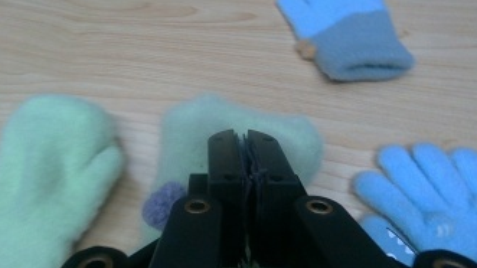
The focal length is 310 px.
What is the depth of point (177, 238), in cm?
6.0
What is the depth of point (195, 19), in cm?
25.8
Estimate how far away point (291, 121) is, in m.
0.187
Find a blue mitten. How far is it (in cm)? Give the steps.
Location: (333, 10)
Opposite edges: (297, 47), (387, 10)
Size in the image = sqrt((387 - 297)^2 + (47 - 10)^2) = 97 px
Real size: about 7.6 cm
Distance from the camera = focal length * real size / size in the image = 310 * 7.6 / 97 = 24.3 cm
